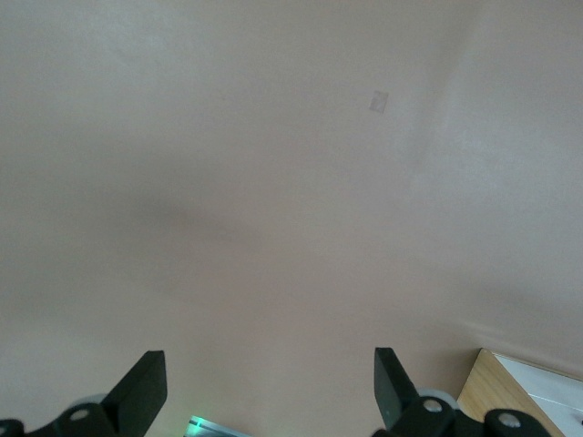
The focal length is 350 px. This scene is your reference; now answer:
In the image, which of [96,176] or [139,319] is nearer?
[96,176]

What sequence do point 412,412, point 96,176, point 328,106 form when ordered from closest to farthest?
point 412,412 → point 328,106 → point 96,176

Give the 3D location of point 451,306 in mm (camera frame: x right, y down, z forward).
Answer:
(264, 141, 591)

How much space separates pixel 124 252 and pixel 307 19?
47.1 centimetres

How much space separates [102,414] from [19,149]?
2.066 feet

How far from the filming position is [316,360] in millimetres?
624

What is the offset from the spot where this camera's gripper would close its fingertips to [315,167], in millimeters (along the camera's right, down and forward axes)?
(43, -147, 388)

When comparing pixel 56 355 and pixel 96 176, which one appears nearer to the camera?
pixel 96 176

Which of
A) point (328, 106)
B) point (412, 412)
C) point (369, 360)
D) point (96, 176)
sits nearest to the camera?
point (412, 412)

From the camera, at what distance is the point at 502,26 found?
497mm

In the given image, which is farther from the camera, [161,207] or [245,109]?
[161,207]

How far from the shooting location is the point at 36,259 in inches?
23.88

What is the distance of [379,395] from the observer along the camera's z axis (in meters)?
0.142

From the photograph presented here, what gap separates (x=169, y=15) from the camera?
514 mm

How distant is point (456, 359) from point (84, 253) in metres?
0.669

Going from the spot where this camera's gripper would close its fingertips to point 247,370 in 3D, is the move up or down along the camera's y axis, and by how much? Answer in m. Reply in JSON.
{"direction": "down", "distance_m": 0.204}

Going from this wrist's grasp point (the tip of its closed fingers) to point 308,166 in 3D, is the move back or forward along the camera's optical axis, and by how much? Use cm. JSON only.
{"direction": "forward", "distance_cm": 38.8}

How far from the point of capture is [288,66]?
522 mm

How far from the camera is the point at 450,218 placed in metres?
0.559

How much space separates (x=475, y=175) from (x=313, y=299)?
325 mm

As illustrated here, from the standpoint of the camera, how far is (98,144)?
55.9cm

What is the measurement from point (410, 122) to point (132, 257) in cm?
50.1

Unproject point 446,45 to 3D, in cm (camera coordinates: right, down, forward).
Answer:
(22.0, -25.7, 50.6)

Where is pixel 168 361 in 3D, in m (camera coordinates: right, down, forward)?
(-0.228, 0.253, 0.637)

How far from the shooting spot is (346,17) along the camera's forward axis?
50.5 centimetres

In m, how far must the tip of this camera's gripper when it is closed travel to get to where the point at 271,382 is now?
0.526

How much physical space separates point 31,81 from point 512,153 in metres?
0.749
